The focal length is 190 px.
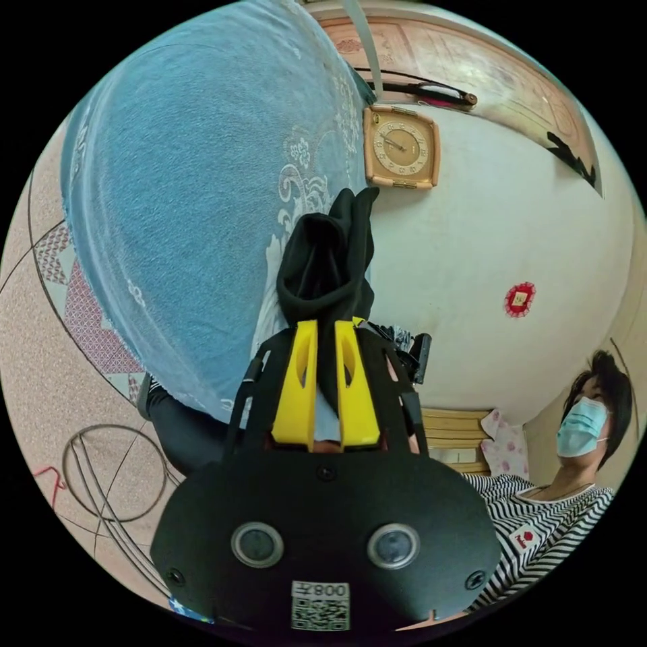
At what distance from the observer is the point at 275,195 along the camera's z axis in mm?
184

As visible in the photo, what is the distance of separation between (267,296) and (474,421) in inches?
125.70

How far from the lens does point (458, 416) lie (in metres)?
2.169

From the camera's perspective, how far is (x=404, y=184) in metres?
0.841

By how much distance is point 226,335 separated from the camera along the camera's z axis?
0.164 meters

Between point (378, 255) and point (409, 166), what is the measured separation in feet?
2.195

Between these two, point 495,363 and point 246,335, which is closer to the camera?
point 246,335

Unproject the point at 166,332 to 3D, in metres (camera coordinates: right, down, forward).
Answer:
(-0.120, 0.003, 0.112)

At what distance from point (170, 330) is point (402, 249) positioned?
56.59 inches

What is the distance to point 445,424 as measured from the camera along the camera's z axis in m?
2.124

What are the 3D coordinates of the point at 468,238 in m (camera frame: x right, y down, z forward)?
(1.012, -0.636, 1.025)

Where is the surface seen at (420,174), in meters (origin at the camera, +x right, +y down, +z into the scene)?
(0.567, -0.919, 0.822)

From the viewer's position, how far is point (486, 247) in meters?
1.001

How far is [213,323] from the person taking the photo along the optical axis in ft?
0.488

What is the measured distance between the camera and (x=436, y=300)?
1423 mm

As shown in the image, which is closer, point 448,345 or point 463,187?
point 463,187

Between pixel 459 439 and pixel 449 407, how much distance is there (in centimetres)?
53.7

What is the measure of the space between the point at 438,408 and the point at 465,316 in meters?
1.700

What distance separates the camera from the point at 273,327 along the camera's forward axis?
225 millimetres

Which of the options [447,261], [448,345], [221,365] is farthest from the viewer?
[448,345]

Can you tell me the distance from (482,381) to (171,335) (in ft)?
9.092

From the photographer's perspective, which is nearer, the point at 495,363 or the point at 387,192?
the point at 387,192

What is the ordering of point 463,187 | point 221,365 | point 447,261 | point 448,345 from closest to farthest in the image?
point 221,365, point 463,187, point 447,261, point 448,345
